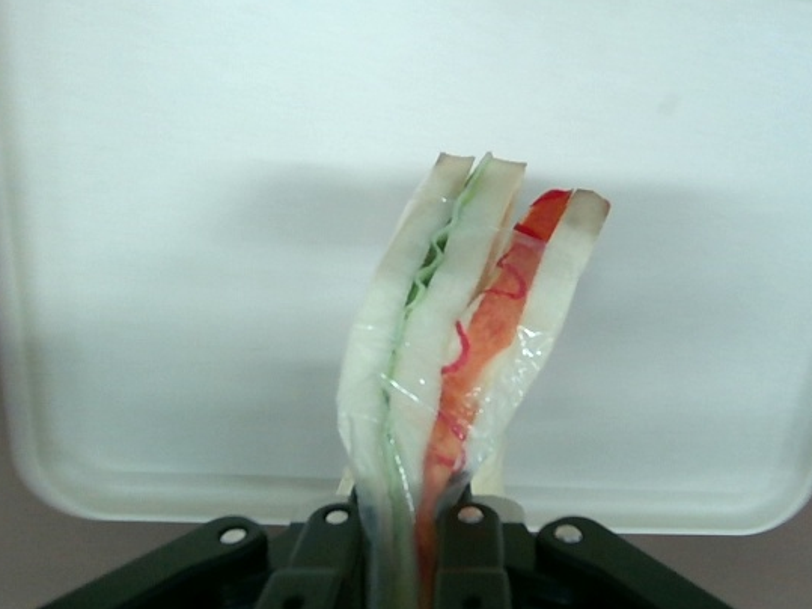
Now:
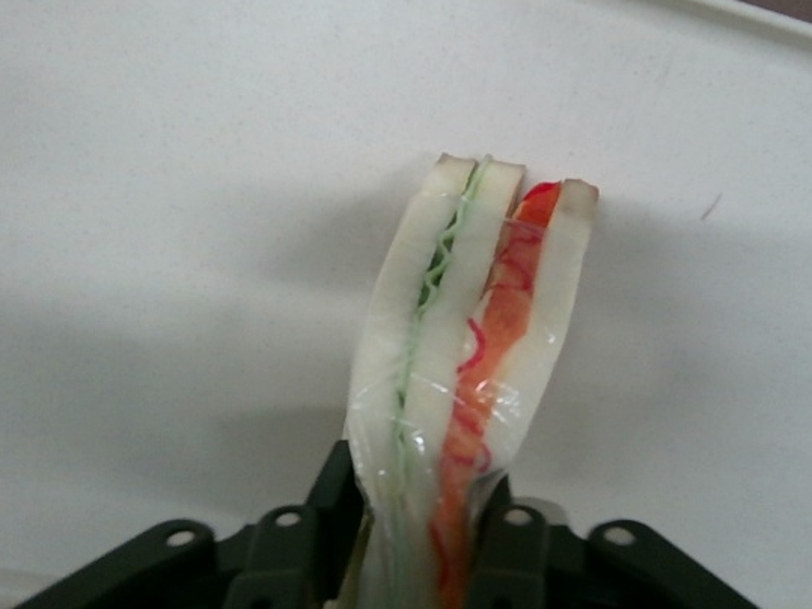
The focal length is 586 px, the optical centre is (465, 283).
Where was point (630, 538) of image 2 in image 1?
on the gripper
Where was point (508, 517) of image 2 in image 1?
on the gripper
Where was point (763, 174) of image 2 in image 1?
[707, 74]
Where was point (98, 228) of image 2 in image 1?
[202, 187]
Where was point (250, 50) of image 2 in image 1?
[305, 29]
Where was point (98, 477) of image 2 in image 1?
[223, 389]
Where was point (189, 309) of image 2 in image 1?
[279, 243]
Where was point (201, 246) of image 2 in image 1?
[283, 190]
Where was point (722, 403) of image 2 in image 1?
[699, 260]
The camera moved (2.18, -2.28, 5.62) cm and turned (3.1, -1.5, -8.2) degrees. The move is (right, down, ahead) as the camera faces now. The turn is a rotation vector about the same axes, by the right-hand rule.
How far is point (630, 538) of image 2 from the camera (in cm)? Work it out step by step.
Same point in image 1: it moves with the camera, so can't triangulate
Depth ≈ 10.7 cm
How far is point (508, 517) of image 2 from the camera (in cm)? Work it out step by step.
Same point in image 1: it moves with the camera, so can't triangulate
Depth ≈ 11.7 cm
